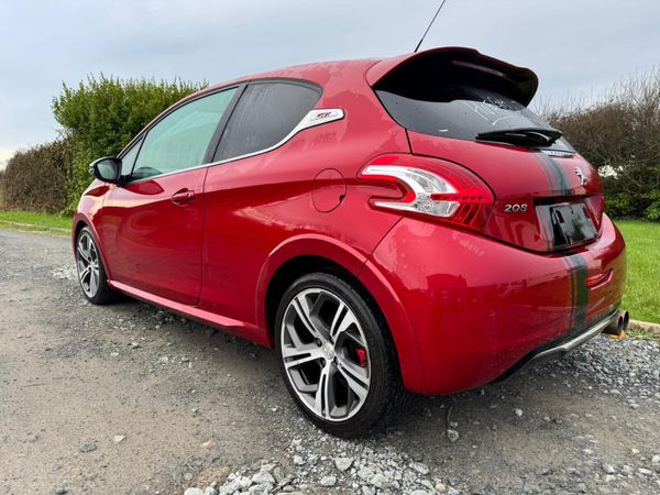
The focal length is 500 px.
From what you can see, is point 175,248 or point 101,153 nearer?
point 175,248

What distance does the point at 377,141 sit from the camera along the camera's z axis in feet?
6.85

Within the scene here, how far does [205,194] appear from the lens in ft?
9.18

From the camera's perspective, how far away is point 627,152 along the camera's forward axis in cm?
1370

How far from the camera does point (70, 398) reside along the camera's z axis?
8.99 feet

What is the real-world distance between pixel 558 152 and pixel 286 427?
6.09ft

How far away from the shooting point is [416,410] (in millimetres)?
2559

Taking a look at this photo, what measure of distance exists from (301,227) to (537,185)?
3.30 ft

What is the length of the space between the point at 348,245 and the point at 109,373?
6.33 ft

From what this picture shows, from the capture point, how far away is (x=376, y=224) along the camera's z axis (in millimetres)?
1966

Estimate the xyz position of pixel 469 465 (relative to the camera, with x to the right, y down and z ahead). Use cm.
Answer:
(59, 93, 212)

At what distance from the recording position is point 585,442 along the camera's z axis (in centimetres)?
230

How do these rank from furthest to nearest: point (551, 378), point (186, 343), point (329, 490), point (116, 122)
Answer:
point (116, 122) → point (186, 343) → point (551, 378) → point (329, 490)

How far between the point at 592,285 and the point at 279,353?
57.9 inches

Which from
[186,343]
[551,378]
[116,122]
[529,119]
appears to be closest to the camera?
[529,119]

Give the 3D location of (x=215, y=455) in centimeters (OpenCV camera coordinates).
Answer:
(-50, 92, 220)

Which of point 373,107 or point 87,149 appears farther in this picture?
point 87,149

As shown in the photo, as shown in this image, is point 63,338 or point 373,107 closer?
point 373,107

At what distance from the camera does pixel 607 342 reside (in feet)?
11.4

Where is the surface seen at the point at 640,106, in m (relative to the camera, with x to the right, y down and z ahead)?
(8.58, -3.90, 13.83)

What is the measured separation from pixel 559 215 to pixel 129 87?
11922 millimetres

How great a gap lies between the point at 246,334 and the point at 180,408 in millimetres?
518

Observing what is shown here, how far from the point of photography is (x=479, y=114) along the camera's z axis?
2.27 metres
